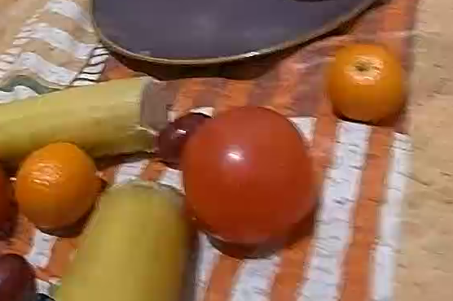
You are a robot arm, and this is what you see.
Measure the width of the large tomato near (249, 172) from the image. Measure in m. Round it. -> 0.04 m
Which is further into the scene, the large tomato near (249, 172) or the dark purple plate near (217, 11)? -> The dark purple plate
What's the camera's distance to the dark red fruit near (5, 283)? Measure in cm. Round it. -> 17 cm
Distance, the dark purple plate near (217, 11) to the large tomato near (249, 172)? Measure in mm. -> 163 mm
